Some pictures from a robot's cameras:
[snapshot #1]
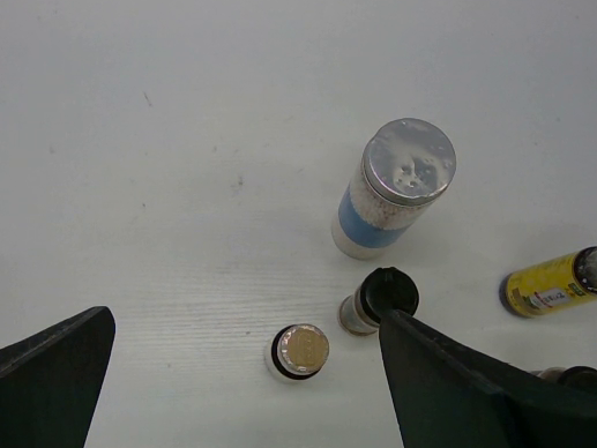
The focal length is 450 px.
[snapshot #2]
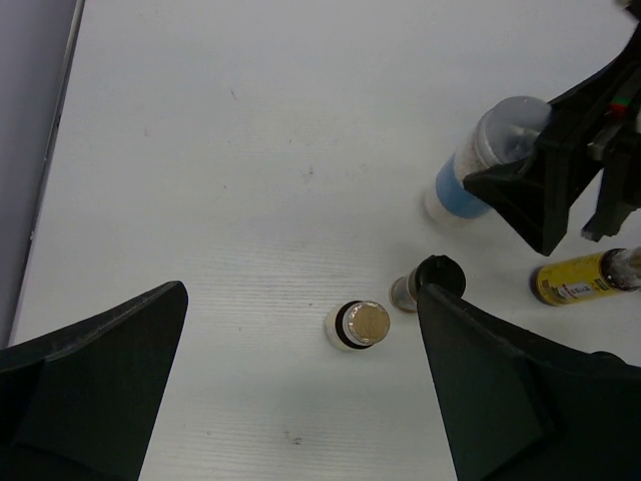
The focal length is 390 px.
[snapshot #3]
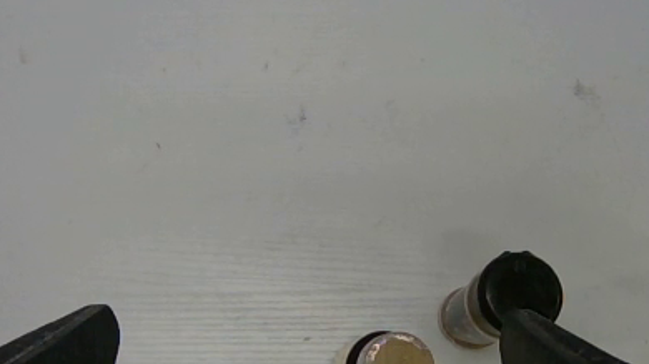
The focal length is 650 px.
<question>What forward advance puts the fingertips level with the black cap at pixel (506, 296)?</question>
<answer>~3.7 in.</answer>
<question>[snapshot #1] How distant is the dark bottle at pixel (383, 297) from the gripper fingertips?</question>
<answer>~7.1 in.</answer>
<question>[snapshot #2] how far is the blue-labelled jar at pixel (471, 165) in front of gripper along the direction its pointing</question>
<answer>~5.6 in.</answer>
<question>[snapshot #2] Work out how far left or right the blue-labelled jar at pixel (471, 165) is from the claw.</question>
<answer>Right 4.6 in.</answer>
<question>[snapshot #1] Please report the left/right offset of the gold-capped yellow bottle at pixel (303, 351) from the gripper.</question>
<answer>Right 1.1 in.</answer>
